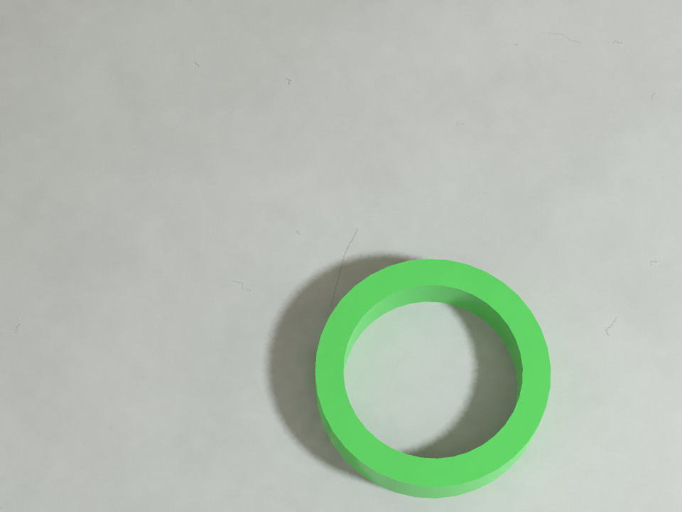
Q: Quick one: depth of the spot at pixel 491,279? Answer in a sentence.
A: From the viewpoint of this photo, the spot at pixel 491,279 is 80.2 cm away.
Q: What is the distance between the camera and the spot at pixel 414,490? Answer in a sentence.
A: The scene depth at the spot at pixel 414,490 is 78.3 cm.
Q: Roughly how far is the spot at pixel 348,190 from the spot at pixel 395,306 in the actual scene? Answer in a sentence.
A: The direct distance between the spot at pixel 348,190 and the spot at pixel 395,306 works out to 6.0 cm.
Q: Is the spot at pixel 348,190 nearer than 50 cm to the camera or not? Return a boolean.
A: false
